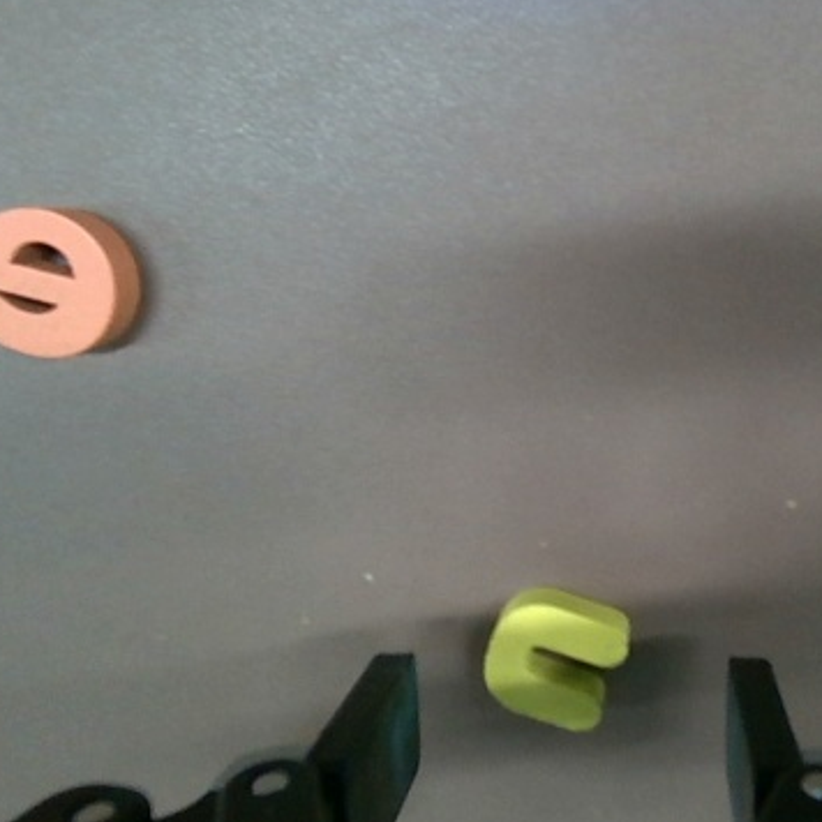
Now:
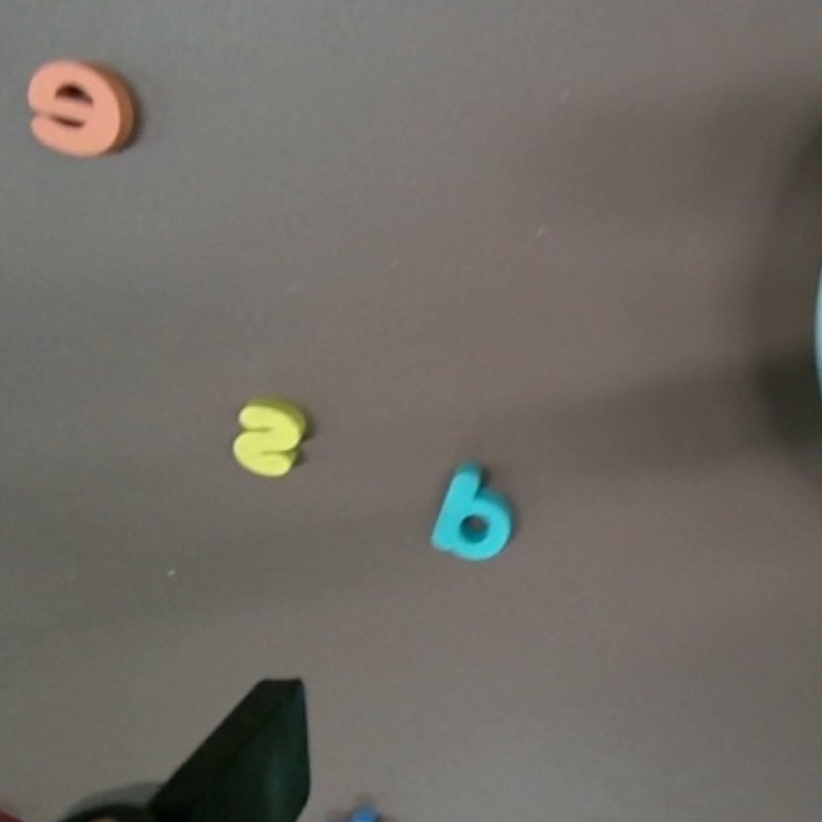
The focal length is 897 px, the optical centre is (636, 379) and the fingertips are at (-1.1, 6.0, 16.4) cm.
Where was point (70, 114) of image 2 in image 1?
[34, 290]
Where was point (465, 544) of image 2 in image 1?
out of view
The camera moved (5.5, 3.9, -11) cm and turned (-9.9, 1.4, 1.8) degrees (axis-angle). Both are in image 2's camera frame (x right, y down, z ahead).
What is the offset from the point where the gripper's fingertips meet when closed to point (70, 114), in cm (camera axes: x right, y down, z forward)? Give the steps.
Same point in image 1: (34, 290)
Lens distortion: small
With the camera's turn undone = (34, 290) rotated by (9.9, -1.4, -1.8) degrees = (-23, 147)
Shift in x = -23 - 70 = -93 px
Pixels from centre = -23 - 636 = -659 px
Depth = (focal length · move right - pixels from centre · move ahead) / shift = (897 · 5.5 - (-659) · (-11)) / (-93) = (4933.5 - 7249) / (-93) = -2315.5 / (-93) = 24.9 cm
Right of the camera ≈ -15.9 cm
Down from the camera ≈ -7.5 cm
Offset = (right, down, depth) - fingertips = (-15.9, -7.5, 24.9) - (-1.1, 6.0, 16.4) = (-14.8, -13.5, 8.5) cm
Between the fingers? no
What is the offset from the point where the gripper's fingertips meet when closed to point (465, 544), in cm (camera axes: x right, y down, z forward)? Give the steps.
Same point in image 1: out of view, so can't triangulate
Estimated depth ≈ 31.0 cm
Right of the camera = (x - centre x) · depth / focal length = (465 - 636) · 31.0 / 897 = -5.9 cm
Down from the camera = (y - centre y) · depth / focal length = (544 - 379) · 31.0 / 897 = 5.7 cm
Offset = (right, down, depth) - fingertips = (-5.9, 5.7, 31.0) - (-1.1, 6.0, 16.4) = (-4.8, -0.3, 14.6) cm
Between the fingers? no
